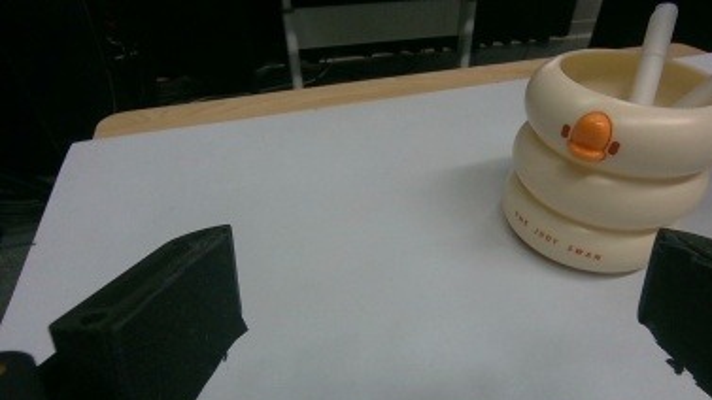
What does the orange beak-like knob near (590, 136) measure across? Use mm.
16
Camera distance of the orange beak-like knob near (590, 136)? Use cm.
18.1
